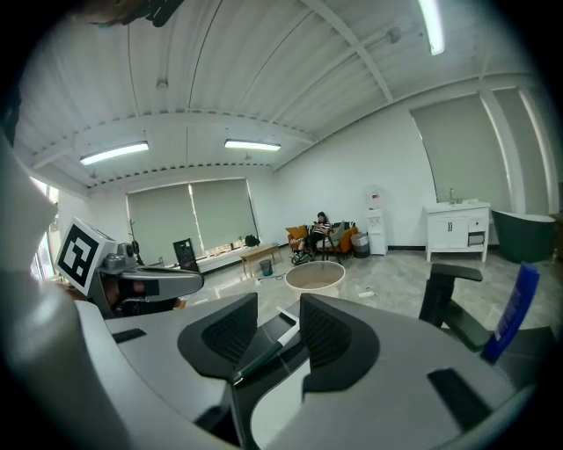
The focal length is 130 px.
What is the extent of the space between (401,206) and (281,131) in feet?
8.598

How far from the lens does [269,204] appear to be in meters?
4.252

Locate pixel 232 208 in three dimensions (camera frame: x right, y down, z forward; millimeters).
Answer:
(-1310, -565, 3690)

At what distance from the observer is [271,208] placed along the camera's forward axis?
4.281 meters

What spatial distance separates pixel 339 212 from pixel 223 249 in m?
3.124

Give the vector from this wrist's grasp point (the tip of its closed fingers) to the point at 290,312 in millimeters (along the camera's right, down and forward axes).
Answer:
(49, 228, 294)

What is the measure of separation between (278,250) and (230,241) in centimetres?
148.8

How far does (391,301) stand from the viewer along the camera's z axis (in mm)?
1024

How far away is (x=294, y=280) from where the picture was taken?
1418 mm

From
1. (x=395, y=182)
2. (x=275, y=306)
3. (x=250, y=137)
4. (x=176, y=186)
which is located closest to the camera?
(x=275, y=306)

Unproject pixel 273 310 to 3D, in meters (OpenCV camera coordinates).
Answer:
(-0.060, 0.977, 1.430)

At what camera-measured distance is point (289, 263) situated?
9.361 feet

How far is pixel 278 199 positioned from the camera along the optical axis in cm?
443.3

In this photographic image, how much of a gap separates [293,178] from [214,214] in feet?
8.105

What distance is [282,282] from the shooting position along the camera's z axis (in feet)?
6.794

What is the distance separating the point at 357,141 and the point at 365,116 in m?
0.533

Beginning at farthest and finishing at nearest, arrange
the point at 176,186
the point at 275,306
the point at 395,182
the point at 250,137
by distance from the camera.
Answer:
the point at 176,186 > the point at 250,137 > the point at 395,182 > the point at 275,306

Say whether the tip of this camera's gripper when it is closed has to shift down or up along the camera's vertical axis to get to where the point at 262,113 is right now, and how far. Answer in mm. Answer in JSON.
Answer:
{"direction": "up", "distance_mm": 1965}

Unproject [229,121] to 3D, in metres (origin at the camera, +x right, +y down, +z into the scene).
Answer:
(-0.759, -1.653, 1.666)

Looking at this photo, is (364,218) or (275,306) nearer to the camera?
(275,306)

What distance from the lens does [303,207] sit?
147.09 inches

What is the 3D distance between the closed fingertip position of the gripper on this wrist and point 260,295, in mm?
1948

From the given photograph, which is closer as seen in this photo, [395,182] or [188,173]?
[395,182]

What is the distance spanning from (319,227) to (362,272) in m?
1.503

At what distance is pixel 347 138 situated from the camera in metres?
2.295

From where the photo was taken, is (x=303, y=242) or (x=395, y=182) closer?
(x=395, y=182)

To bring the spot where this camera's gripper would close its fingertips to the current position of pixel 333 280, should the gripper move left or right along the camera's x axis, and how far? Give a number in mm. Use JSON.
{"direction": "right", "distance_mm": 630}
